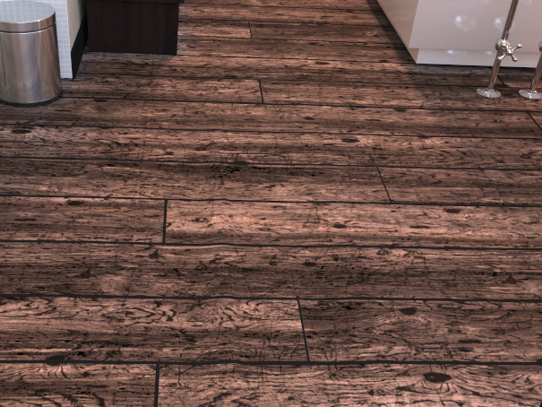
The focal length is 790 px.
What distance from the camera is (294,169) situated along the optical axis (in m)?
2.27

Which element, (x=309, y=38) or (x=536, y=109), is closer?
(x=536, y=109)

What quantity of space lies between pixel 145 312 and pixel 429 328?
0.61 metres

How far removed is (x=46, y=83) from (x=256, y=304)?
1.17 m

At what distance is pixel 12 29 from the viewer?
2.34 m

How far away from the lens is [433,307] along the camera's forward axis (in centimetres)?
178

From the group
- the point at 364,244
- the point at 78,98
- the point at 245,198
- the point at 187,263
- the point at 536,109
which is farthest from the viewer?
the point at 536,109

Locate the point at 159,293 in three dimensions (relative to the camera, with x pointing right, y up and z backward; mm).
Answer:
(-246, -199, -1751)

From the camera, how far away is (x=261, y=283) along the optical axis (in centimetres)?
181

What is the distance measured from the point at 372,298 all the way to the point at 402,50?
164 cm

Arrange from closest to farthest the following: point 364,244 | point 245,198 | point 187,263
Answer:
1. point 187,263
2. point 364,244
3. point 245,198

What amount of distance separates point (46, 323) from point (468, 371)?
874mm

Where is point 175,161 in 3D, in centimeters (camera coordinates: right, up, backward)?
(-27, 12, -226)

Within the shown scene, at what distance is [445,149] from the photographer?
2.46 m

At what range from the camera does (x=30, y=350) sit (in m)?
1.57

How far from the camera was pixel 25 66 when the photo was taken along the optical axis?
2.42 m

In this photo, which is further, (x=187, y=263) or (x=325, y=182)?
(x=325, y=182)

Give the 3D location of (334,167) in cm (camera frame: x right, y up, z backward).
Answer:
(18, 10, -230)

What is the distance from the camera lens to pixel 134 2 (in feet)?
9.33

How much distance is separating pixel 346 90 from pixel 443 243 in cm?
94

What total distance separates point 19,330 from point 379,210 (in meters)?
0.98

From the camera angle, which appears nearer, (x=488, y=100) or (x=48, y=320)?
(x=48, y=320)

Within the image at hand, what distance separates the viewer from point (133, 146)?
2322 mm
